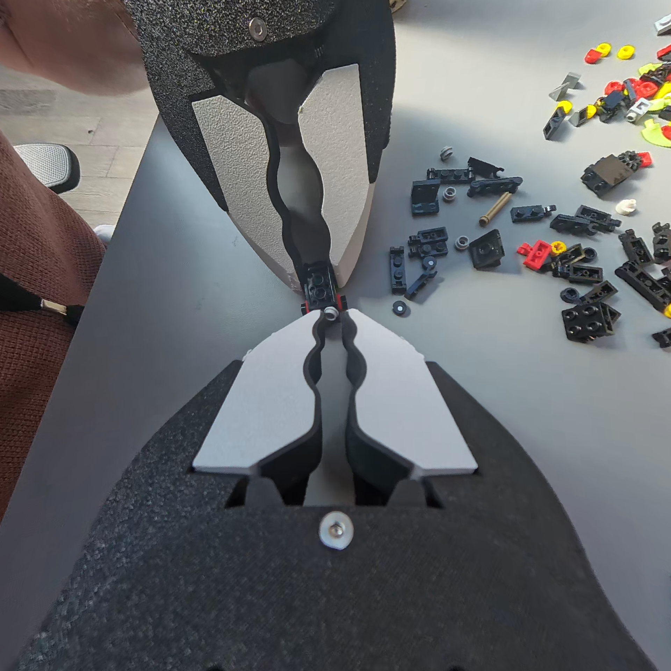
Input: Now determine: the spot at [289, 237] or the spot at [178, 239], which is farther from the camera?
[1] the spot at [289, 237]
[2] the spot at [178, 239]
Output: [2]
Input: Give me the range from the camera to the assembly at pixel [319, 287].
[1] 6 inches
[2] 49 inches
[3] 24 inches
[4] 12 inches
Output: [1]
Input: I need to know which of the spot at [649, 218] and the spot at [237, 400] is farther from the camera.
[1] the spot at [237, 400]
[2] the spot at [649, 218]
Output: [2]
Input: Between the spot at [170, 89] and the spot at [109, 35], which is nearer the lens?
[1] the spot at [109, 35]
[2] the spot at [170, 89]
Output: [2]
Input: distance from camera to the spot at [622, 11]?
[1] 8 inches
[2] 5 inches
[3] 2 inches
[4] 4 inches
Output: [1]
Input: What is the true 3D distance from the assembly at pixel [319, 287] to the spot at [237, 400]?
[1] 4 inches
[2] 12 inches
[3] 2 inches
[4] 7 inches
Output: [1]
